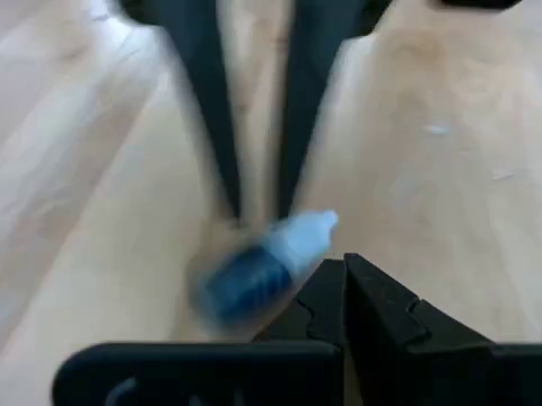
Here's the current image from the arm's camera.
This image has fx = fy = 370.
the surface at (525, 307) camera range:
3.9 inches.
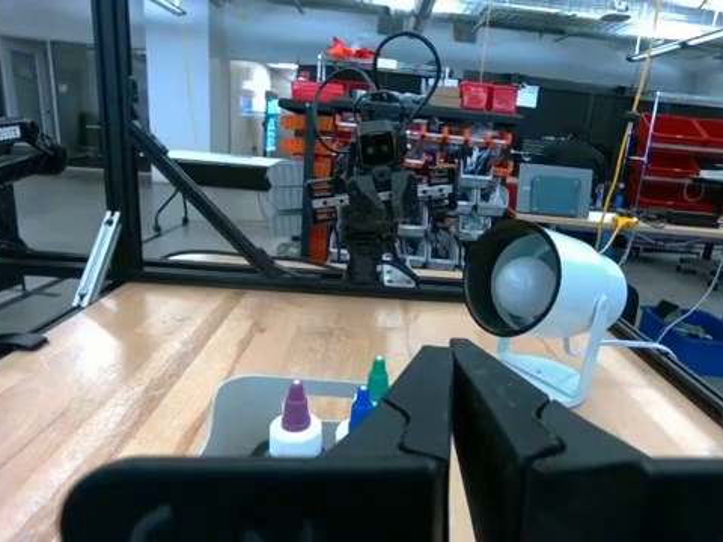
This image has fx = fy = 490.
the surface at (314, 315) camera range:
26.8 inches.
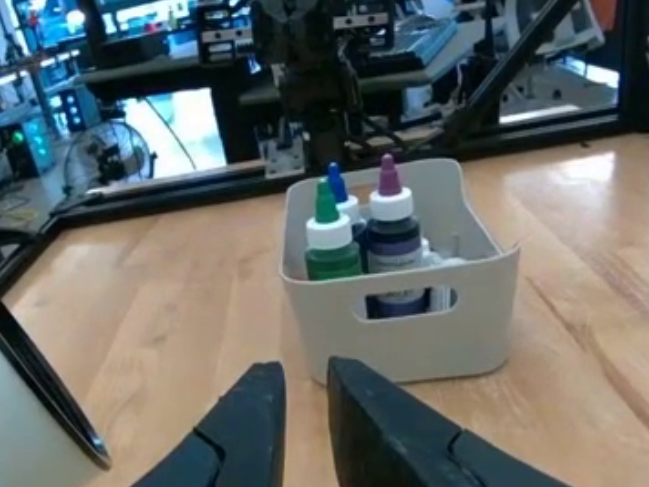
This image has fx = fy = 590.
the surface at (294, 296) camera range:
13.4 inches.
